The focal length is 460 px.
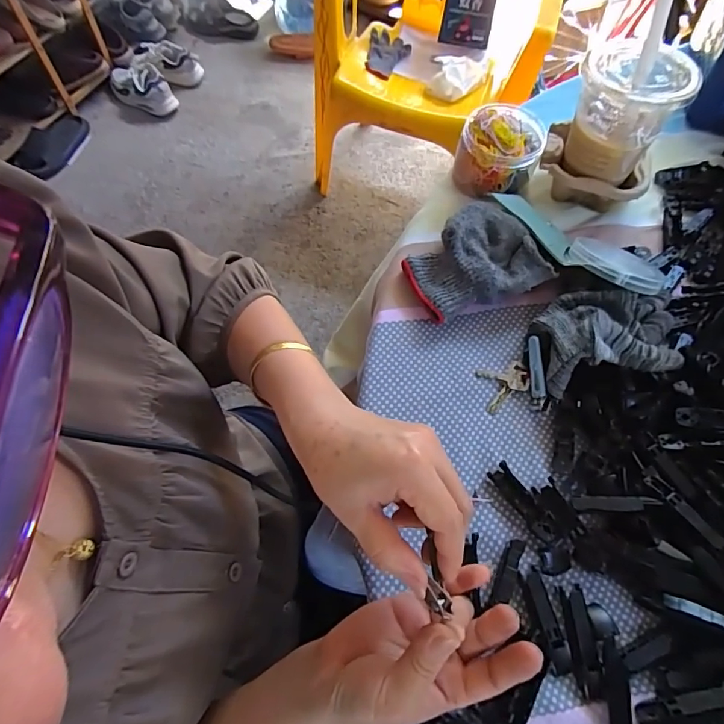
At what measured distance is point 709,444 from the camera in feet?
1.167

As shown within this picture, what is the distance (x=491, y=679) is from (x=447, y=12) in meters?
1.601

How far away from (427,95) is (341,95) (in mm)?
235

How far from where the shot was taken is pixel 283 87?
1.851 metres

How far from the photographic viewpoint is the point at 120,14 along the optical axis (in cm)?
174.3

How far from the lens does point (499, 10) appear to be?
1521 mm

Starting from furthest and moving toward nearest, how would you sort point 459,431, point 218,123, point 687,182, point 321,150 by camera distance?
point 218,123 → point 321,150 → point 687,182 → point 459,431

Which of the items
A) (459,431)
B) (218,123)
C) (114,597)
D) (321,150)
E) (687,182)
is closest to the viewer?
(114,597)

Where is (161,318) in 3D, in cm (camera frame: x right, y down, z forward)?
(-14.0, -3.1, 32.1)

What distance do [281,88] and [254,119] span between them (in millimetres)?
196

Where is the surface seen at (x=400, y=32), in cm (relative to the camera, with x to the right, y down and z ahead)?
(11.5, -98.9, 137.9)

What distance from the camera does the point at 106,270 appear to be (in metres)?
0.267

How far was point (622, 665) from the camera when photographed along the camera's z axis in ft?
1.029

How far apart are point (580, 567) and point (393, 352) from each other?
22.3cm

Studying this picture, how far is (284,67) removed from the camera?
1896mm

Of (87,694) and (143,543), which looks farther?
(143,543)

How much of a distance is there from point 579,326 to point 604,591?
204 millimetres

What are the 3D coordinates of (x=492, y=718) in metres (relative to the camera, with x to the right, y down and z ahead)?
(0.085, 0.234, 0.301)

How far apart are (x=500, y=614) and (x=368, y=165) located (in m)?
1.697

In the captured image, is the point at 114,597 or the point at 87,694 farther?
the point at 114,597

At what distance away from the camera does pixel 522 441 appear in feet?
1.261

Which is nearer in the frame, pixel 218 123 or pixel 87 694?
pixel 87 694

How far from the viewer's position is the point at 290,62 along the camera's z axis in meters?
1.913
